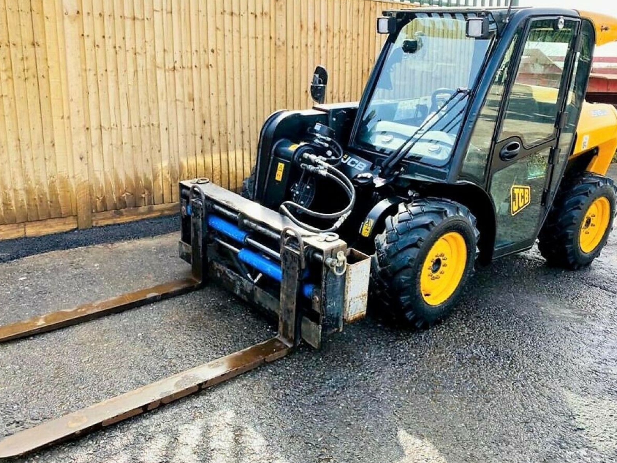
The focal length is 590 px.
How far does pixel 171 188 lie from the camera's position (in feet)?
20.9

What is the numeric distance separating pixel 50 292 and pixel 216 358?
1.67 meters

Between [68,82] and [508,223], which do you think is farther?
[68,82]

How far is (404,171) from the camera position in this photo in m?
4.14

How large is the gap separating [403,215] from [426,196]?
465 millimetres

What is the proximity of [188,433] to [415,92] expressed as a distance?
290 centimetres

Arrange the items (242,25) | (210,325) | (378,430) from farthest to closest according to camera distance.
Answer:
(242,25)
(210,325)
(378,430)

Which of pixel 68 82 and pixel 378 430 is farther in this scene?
pixel 68 82

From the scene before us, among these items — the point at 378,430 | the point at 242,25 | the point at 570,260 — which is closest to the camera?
the point at 378,430

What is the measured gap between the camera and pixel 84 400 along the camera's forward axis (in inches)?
126

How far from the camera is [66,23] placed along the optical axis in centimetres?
529

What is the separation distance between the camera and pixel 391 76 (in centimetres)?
462

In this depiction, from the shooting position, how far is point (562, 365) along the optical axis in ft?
12.5

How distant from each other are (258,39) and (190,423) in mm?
4758

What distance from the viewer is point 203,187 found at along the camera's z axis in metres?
4.43

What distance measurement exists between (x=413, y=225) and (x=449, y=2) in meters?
6.10

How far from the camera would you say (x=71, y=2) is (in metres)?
5.28

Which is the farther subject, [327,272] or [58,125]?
[58,125]

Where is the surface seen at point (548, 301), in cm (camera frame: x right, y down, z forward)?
(190, 55, 468)

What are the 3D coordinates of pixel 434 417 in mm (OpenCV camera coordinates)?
(681, 1007, 3222)

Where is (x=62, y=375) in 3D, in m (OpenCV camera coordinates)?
(-1.42, 0.83, 3.41)

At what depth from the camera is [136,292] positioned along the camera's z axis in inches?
171

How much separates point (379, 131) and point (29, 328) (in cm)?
285
